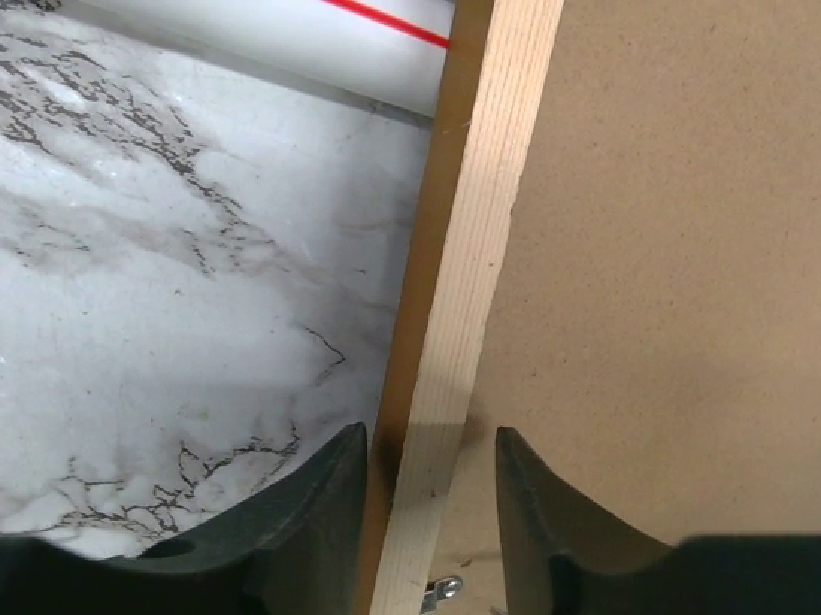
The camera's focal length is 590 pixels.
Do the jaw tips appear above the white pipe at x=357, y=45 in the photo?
No.
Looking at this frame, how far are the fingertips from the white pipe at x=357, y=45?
Around 9.2 centimetres to the white pipe at x=357, y=45.
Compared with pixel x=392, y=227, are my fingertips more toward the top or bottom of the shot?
The fingertips are nearer the bottom of the shot than pixel x=392, y=227.
